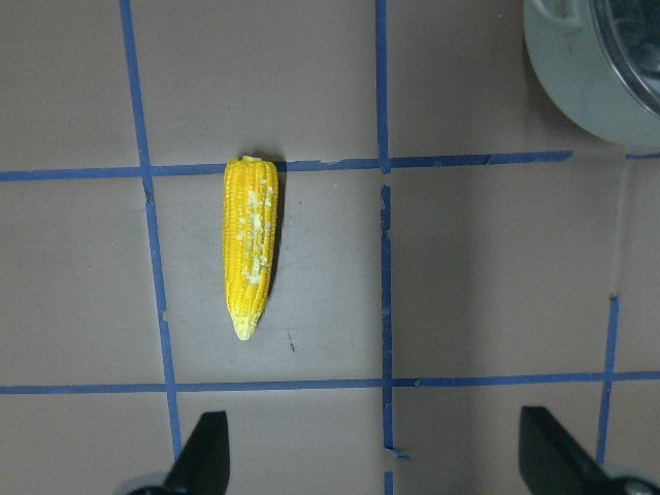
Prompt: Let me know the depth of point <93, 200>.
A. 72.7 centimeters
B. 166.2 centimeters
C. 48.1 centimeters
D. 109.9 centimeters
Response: C. 48.1 centimeters

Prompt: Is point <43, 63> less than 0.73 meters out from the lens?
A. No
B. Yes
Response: B. Yes

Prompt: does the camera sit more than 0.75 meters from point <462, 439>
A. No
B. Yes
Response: A. No

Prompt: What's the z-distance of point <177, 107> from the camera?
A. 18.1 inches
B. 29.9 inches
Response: A. 18.1 inches

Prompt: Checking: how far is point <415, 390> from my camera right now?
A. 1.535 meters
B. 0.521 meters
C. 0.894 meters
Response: B. 0.521 meters

